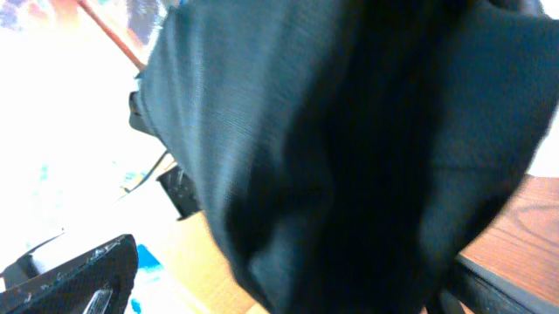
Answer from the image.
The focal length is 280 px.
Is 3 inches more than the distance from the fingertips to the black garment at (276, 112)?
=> yes
